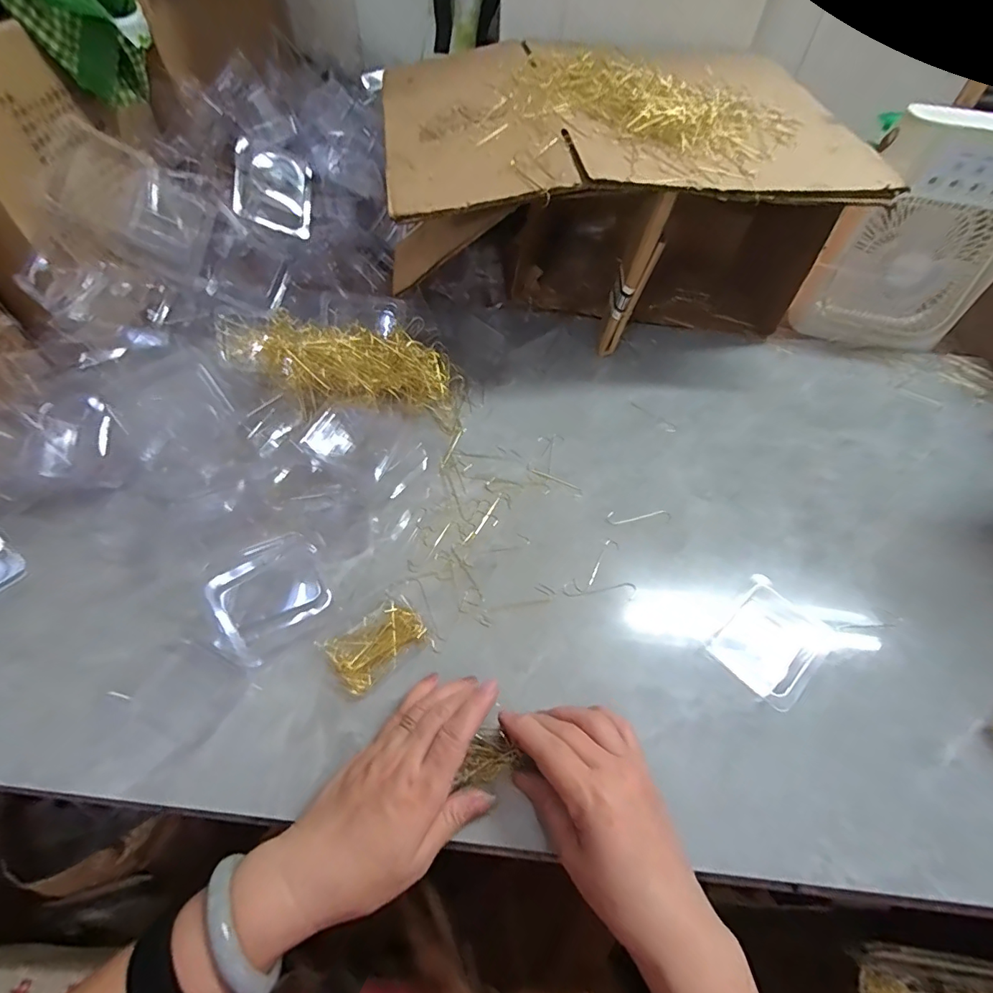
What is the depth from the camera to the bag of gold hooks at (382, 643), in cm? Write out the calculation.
Edges: (335, 675), (423, 622)
Real span across the line of sight ≈ 7.9 cm
Apparent span = √((423 - 335)² + (675 - 622)²) = 103 px
Focal length ≈ 490 px
Distance = focal length × real span / apparent span = 490 × 7.9 / 103 = 37.6 cm
